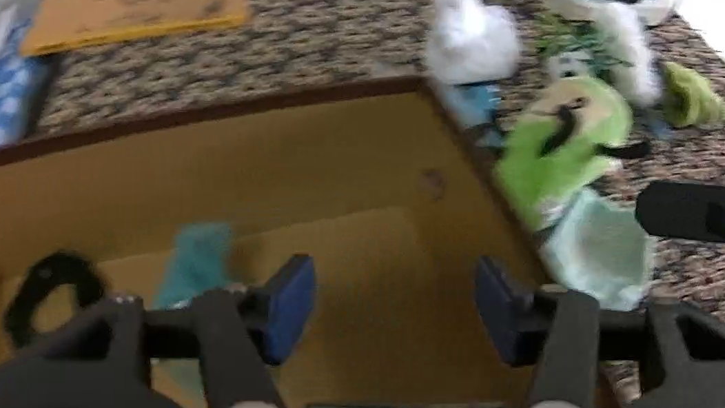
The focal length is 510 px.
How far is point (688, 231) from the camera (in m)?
0.132
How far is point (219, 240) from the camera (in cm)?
25.5
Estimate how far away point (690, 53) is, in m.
0.577
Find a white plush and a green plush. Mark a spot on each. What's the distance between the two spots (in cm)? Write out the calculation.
White plush: at (473, 45), depth ≈ 42.8 cm
Green plush: at (561, 145), depth ≈ 32.1 cm
Difference across the image ≈ 9.5 cm
Depth difference = 42.8 - 32.1 = 10.7 cm
Distance = √(difference across the image² + depth difference²) = √(9.5² + 10.7²) = 14.3 cm
